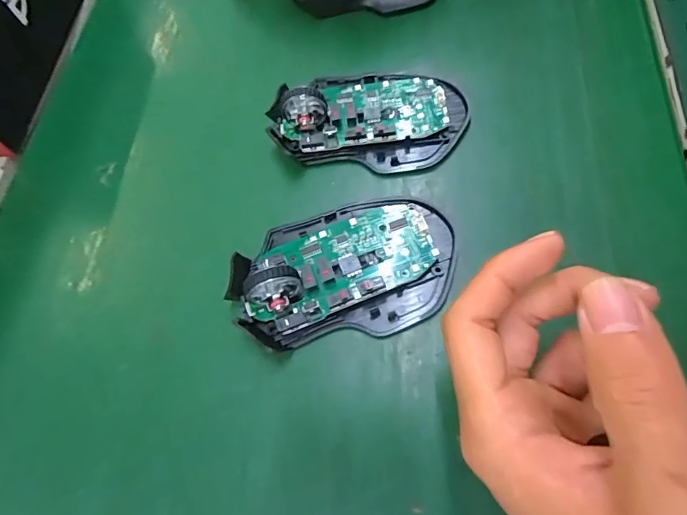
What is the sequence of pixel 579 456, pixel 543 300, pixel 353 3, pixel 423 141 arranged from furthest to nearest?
pixel 353 3, pixel 423 141, pixel 543 300, pixel 579 456

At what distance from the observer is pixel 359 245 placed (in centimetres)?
23.7

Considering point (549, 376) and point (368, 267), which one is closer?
point (549, 376)

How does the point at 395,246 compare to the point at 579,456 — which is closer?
the point at 579,456

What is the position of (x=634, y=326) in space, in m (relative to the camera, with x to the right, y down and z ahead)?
(0.076, 0.018, 0.114)

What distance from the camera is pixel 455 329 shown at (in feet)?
0.49

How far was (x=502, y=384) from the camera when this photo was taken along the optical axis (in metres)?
0.14

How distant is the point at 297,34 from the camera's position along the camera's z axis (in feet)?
1.41

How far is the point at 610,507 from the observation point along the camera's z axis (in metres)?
0.11

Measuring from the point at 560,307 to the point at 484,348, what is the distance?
37 millimetres

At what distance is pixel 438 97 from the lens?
0.892 feet

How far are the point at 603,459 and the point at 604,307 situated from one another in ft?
0.14

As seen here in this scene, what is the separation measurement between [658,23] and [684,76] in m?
0.05

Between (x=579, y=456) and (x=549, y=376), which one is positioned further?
(x=549, y=376)

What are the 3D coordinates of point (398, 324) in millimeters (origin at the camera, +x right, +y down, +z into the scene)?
(28, 33, 223)

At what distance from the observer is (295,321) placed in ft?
0.71

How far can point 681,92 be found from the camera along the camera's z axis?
263 millimetres

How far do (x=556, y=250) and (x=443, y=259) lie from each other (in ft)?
0.29

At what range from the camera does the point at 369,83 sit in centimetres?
28.8

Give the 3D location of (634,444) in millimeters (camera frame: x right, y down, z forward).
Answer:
(70, 45, 105)

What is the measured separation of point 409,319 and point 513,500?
99 mm

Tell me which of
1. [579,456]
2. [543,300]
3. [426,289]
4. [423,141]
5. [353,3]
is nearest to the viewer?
[579,456]

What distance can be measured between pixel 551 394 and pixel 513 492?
4.3 cm
